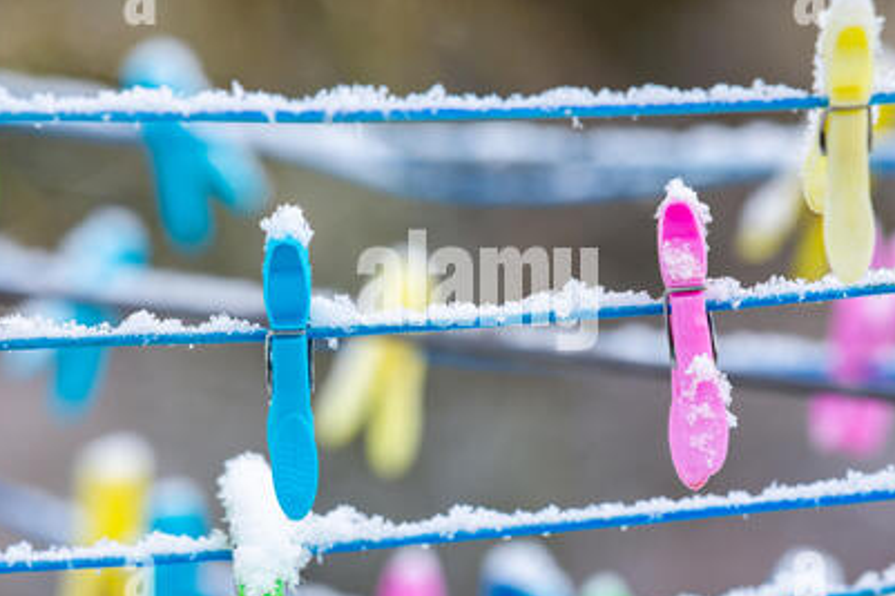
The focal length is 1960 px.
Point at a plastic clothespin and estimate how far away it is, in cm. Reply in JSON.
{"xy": [289, 360], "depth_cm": 49.6}
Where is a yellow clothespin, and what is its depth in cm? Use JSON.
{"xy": [844, 128], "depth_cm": 51.0}
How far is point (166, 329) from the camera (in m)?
0.499
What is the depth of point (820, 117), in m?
0.519
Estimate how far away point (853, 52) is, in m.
0.509
